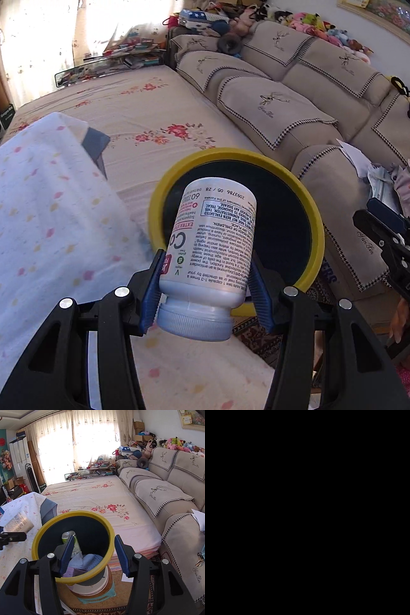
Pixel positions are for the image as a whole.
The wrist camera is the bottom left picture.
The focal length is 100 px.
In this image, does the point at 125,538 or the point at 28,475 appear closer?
the point at 125,538

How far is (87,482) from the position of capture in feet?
6.427

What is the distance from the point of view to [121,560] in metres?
0.084

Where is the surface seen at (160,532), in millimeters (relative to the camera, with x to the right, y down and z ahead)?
(519, 175, 732)

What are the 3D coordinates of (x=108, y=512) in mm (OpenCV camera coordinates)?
(74, -6, 1093)

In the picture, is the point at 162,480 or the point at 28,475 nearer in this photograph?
the point at 162,480

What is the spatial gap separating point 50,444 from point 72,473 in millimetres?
1144

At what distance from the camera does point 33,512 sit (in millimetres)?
294

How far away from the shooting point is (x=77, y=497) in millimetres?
1450

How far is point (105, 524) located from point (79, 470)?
2.378 meters

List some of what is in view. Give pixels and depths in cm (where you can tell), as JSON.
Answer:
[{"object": "grey sofa", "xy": [174, 498], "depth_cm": 68.2}, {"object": "pale blue cloth", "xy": [85, 561], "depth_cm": 31.6}, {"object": "bin", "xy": [57, 579], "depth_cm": 14.4}, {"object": "bottle", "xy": [19, 524]}, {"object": "green drink can", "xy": [75, 541]}, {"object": "dotted white tablecloth", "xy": [0, 560]}]

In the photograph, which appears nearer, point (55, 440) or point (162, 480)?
point (162, 480)

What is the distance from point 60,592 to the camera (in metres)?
0.545

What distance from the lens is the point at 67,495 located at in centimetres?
155.2

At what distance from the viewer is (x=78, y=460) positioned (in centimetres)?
230.9

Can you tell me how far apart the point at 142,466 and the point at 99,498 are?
1.141 metres

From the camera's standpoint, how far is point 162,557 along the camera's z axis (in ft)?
2.266

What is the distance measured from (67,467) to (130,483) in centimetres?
189.4
